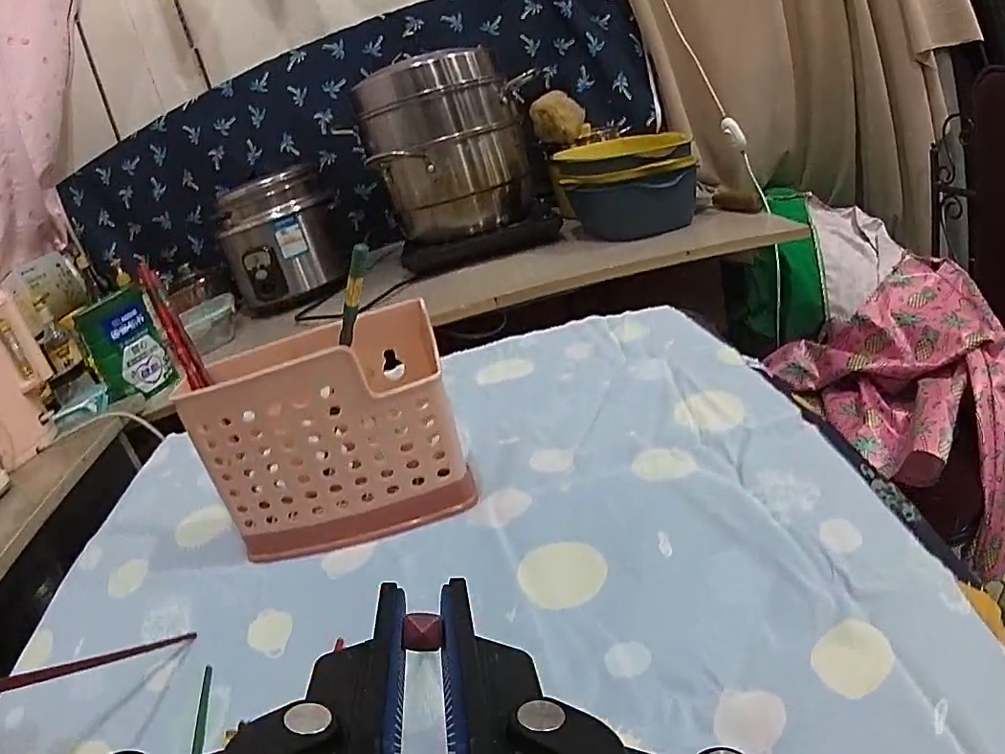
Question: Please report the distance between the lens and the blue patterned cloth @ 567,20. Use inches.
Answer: Approx. 38.8 in.

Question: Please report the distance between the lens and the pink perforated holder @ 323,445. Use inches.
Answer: Approx. 15.7 in.

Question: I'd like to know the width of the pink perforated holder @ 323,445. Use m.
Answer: Approx. 0.180 m.

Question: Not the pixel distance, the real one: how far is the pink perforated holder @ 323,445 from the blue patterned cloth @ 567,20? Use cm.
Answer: Approx. 114.5 cm.

